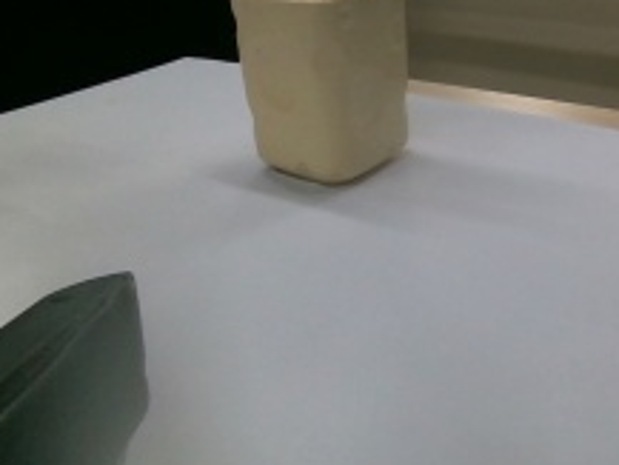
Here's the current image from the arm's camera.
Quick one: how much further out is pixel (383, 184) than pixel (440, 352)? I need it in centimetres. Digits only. 13.8
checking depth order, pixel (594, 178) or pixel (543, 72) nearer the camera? pixel (594, 178)
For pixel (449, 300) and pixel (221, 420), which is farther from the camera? pixel (449, 300)
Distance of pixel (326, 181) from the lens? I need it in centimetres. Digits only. 37.8
